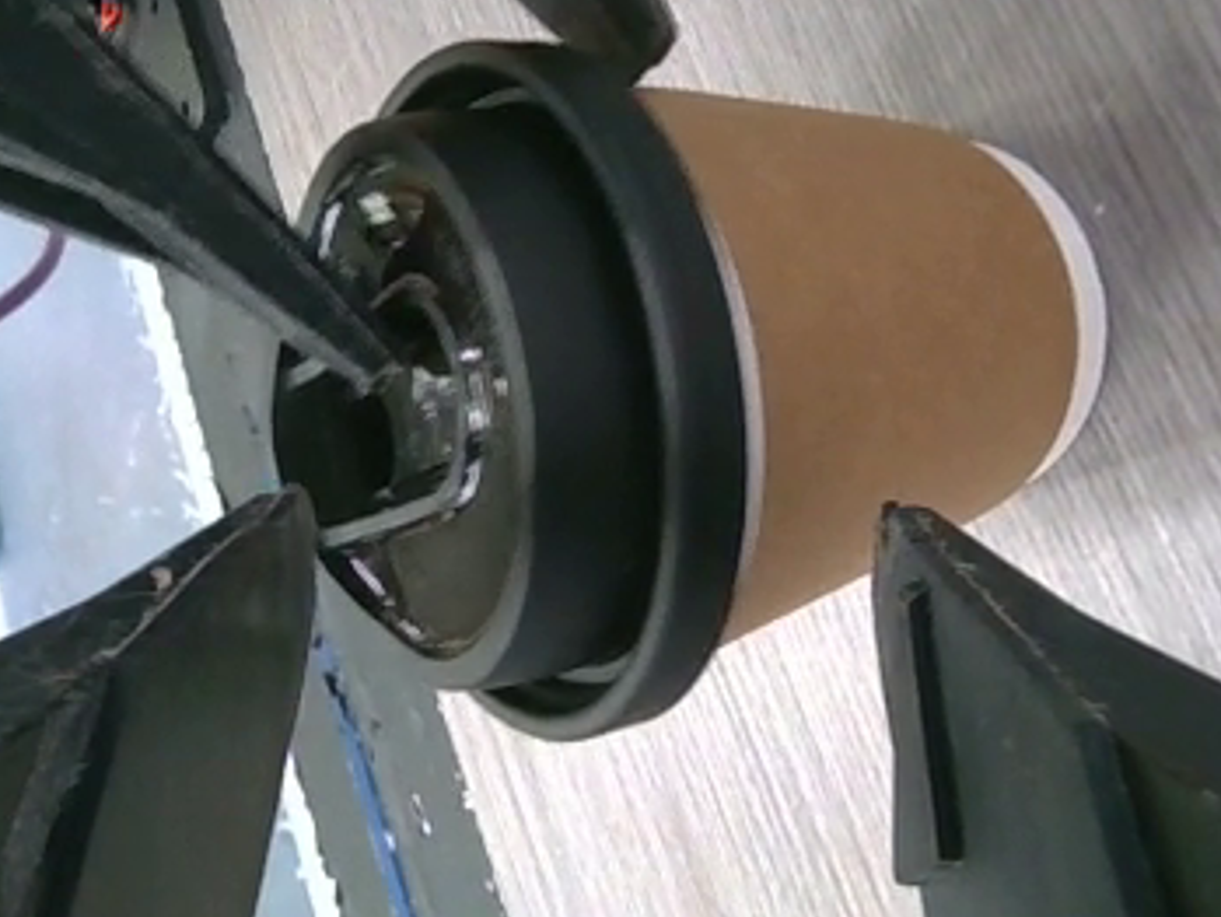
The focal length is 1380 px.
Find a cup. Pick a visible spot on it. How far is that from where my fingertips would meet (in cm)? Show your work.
Where the fingertips would meet: pixel (584, 532), depth: about 14.9 cm
Cup: pixel (701, 330), depth: about 14.3 cm
Ahead = object depth - fingertip depth = 14.3 - 14.9 = -0.6 cm
Right of the fingertips: about 1.2 cm
Down from the fingertips: about -2.2 cm
Distance = sqrt(ahead^2 + right^2 + down^2) = sqrt((-0.6)^2 + 1.2^2 + (-2.2)^2) = 2.6 cm
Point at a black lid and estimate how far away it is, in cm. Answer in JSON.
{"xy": [530, 505], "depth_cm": 14.2}
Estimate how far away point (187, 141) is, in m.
0.14
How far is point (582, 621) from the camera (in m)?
0.15
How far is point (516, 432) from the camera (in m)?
0.14
